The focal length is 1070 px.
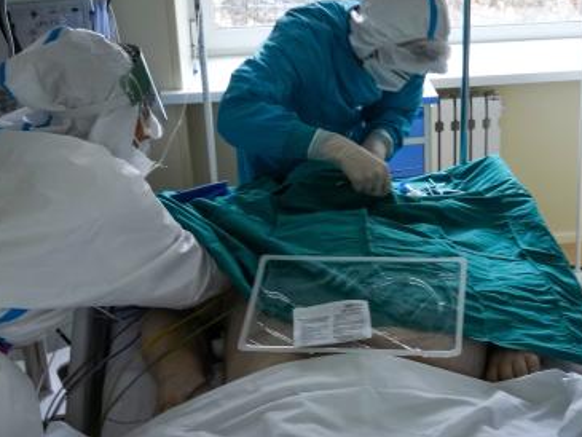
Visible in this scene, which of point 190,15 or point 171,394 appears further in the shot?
point 190,15

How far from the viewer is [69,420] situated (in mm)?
2025

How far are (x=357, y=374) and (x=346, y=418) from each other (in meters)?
0.10

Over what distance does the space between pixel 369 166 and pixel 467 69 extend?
3.26ft

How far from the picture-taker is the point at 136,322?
2.13 metres

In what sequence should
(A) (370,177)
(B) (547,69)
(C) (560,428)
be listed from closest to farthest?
(C) (560,428)
(A) (370,177)
(B) (547,69)

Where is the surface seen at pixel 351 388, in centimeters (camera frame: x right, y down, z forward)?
(10, 27, 176)

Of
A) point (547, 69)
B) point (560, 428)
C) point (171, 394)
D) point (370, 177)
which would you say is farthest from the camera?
point (547, 69)

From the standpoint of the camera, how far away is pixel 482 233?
7.47 ft

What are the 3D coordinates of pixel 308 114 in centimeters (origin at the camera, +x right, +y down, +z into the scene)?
(5, -27, 276)

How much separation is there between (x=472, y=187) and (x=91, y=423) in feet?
3.25

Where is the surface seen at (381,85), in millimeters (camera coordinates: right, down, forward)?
(240, -352, 2819)

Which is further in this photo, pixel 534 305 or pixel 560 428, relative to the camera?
pixel 534 305

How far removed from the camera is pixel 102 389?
6.88ft

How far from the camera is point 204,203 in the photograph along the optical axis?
2.26 meters

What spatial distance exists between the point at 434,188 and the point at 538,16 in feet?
5.77

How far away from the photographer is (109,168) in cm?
179

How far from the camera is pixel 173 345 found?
207cm

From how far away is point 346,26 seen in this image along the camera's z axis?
2.76 metres

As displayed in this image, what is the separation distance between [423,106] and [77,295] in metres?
1.97

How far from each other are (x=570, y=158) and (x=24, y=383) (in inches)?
103

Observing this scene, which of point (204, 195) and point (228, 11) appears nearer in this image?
point (204, 195)

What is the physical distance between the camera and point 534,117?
3.80 m
